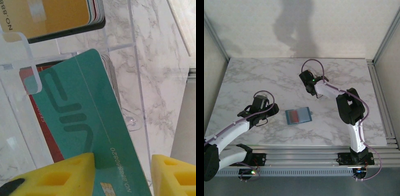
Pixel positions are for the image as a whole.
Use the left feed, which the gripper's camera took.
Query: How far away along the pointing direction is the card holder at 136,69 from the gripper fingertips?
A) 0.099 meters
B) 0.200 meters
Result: B)
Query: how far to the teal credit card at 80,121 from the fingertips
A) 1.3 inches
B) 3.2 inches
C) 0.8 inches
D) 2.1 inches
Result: A)
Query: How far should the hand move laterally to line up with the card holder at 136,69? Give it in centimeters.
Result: 2.0 centimeters to the right.
